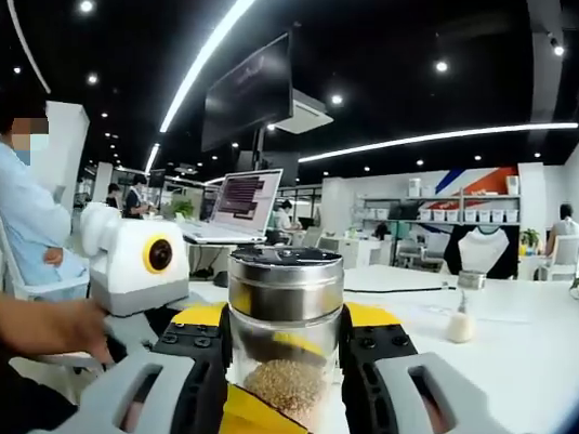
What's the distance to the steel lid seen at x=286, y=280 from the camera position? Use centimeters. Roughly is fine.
9 cm

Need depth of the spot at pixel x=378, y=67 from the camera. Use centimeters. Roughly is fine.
238 cm

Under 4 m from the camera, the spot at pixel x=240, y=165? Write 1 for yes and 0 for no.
1

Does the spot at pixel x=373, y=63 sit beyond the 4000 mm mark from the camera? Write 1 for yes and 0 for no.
0

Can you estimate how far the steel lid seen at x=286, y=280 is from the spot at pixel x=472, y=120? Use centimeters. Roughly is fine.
456 cm

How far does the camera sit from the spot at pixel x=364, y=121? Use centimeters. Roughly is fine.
379 cm

